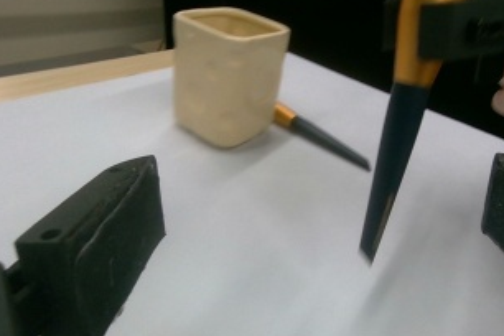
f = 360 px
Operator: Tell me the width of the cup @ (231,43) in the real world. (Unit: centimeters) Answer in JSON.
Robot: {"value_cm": 9.5}
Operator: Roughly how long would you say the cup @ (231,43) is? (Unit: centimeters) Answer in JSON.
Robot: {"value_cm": 13.5}
